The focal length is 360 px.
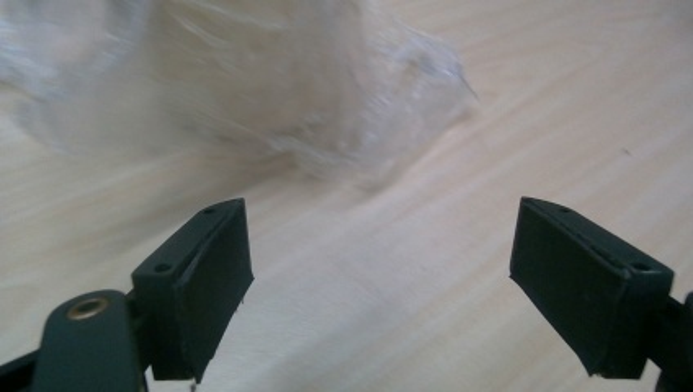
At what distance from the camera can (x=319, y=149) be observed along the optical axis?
199 mm

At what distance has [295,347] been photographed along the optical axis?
15.8 cm

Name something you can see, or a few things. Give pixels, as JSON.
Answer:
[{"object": "crumpled clear plastic bag", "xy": [268, 90]}]

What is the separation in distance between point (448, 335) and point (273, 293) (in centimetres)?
8.5

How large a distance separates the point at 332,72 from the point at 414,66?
0.11 m

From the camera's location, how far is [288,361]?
0.15 m

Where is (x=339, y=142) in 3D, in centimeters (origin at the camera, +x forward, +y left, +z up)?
(20.3, 0.4, 3.0)

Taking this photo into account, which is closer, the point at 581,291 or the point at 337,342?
the point at 581,291

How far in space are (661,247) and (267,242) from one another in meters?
0.22

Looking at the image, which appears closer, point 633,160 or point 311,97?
point 311,97

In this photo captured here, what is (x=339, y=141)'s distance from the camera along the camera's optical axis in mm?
202

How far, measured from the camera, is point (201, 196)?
198 millimetres

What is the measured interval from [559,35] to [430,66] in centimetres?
16.1

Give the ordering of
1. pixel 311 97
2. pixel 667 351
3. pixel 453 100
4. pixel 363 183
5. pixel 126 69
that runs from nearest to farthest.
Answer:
pixel 667 351 < pixel 126 69 < pixel 311 97 < pixel 363 183 < pixel 453 100

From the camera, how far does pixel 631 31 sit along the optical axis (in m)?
0.33

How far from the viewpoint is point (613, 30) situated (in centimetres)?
32.8

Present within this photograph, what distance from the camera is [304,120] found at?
18.7cm

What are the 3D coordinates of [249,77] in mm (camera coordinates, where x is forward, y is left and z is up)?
(166, 46, 56)
